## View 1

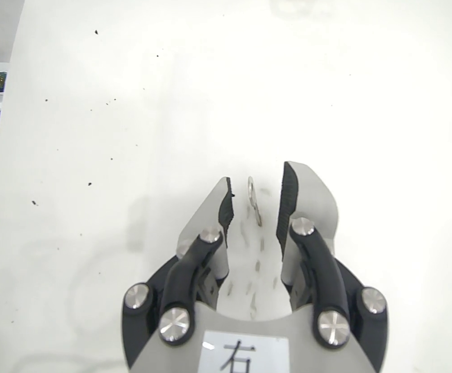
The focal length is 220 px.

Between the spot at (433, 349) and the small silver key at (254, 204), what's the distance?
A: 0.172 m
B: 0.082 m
A
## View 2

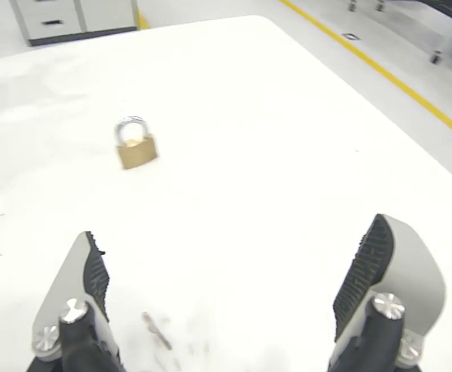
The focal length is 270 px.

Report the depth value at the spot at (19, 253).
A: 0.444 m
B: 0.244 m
B
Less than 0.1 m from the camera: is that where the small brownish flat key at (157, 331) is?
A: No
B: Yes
A
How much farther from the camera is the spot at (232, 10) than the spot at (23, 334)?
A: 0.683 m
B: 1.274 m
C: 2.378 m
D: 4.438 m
C
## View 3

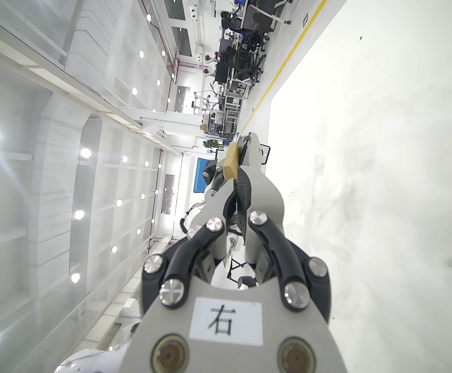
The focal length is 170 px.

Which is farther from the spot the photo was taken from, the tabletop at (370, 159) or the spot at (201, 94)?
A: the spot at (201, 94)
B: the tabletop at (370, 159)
A
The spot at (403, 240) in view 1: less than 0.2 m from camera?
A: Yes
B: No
A
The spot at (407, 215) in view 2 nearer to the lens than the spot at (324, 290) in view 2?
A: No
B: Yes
A
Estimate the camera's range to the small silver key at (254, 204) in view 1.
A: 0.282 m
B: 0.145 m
B
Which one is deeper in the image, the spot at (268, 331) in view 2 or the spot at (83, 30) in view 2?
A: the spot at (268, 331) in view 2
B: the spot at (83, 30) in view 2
B
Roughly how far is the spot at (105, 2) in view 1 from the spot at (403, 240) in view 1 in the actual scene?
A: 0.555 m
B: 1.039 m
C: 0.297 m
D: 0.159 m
C
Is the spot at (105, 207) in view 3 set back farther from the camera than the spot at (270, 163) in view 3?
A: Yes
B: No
A
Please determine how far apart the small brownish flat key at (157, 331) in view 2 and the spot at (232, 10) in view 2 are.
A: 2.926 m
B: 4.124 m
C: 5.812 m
A
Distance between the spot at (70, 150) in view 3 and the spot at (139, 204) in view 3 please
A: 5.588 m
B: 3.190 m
B
